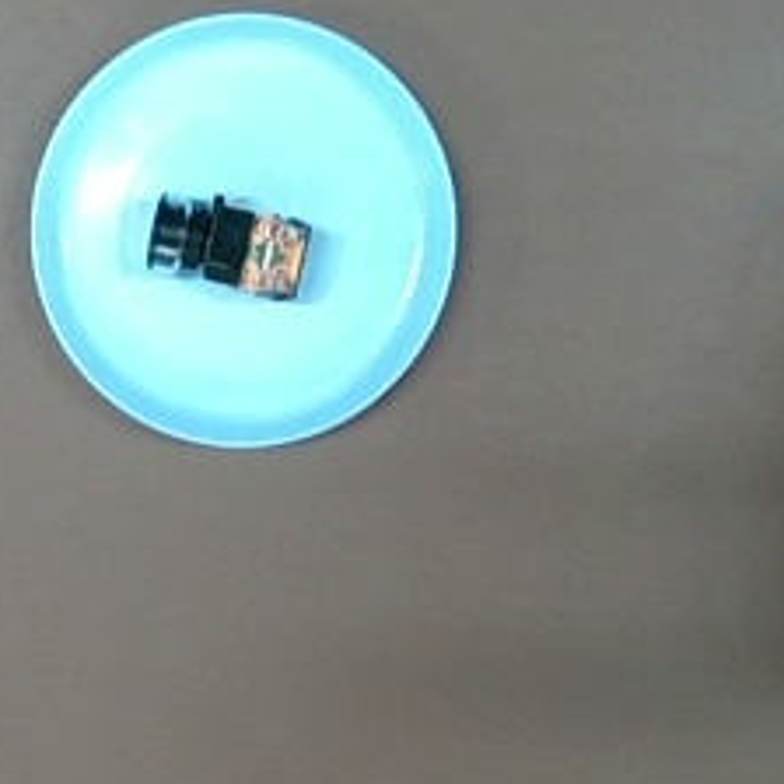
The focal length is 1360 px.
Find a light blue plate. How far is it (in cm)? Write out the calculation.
Pixel: (264, 110)
Edge pixels: (243, 15), (243, 446)
Size in the image = 446 - 15 = 431 px
Real size ≈ 18.5 cm
Distance from the camera = focal length × real size / size in the image = 1360 × 18.5 / 431 = 58.4 cm
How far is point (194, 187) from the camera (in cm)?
59.8
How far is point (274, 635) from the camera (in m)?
0.642
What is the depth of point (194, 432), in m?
0.609
